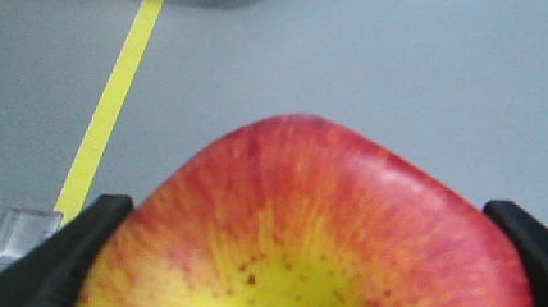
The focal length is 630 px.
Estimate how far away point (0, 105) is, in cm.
145.3
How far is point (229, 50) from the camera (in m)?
1.526
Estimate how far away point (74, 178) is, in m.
1.327
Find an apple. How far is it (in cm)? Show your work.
Pixel: (301, 273)
Edges: (94, 264), (520, 264)
Size in pixels = 520 - 94 = 426 px
Actual size ≈ 6.3 cm
Depth = focal length · actual size / size in pixels = 630 · 6.3 / 426 = 9.3 cm
